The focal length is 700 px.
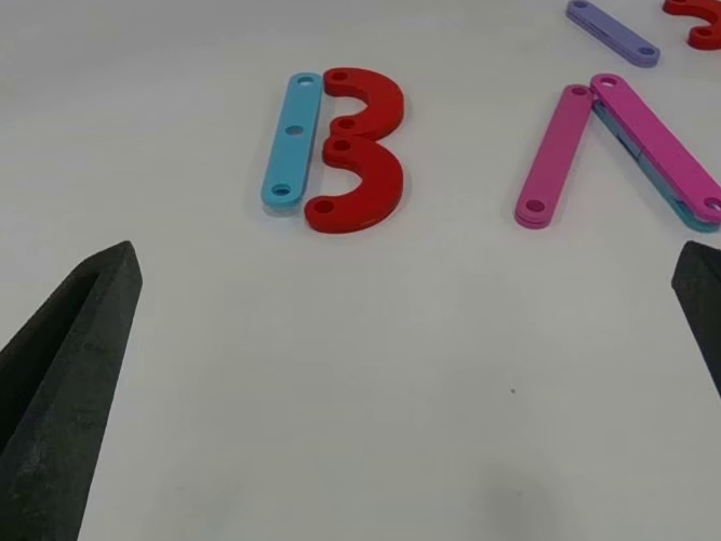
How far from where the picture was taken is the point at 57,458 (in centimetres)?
8.5

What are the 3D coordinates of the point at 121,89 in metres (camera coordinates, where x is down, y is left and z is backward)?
(-0.109, 0.144, -0.421)

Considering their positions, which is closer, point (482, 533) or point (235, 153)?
point (482, 533)

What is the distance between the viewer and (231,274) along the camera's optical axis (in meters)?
0.307

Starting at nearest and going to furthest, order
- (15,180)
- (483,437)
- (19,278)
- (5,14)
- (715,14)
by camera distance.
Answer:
(483,437) → (19,278) → (15,180) → (715,14) → (5,14)

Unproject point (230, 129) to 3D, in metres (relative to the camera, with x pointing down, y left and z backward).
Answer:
(-0.078, 0.072, -0.386)

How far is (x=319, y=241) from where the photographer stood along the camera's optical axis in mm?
321

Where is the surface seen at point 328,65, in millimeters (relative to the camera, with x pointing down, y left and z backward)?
(-127, 20, -436)

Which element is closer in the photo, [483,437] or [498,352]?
[483,437]

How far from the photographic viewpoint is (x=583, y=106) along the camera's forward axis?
0.382 metres

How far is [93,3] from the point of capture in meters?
0.509

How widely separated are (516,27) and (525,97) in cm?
8.5

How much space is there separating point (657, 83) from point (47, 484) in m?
0.416

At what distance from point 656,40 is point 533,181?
0.185 metres

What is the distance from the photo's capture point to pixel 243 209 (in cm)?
33.8

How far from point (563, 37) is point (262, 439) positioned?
334 mm

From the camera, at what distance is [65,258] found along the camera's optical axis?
315mm

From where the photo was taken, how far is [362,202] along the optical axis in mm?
329

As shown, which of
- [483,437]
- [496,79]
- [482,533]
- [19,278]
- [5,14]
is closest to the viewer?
[482,533]

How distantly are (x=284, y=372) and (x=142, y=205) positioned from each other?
0.128 meters

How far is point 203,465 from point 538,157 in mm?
219

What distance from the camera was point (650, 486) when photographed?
233mm

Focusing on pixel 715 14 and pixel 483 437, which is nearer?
pixel 483 437
